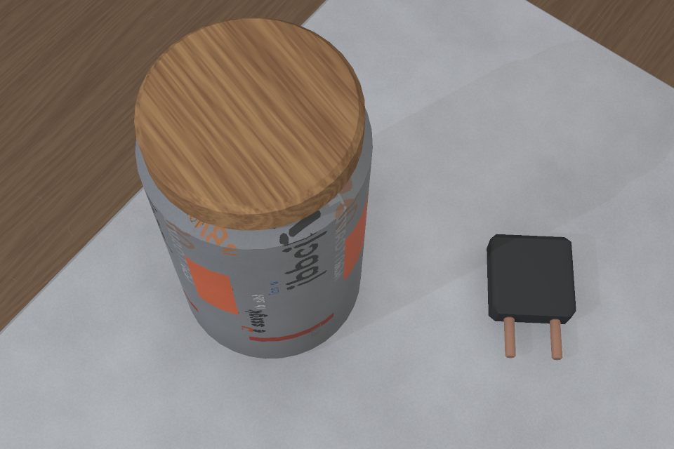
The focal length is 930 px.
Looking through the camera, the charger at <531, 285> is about 15.2 inches away.
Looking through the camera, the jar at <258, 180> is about 10.5 inches away.
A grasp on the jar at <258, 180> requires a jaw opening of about 2.7 inches.
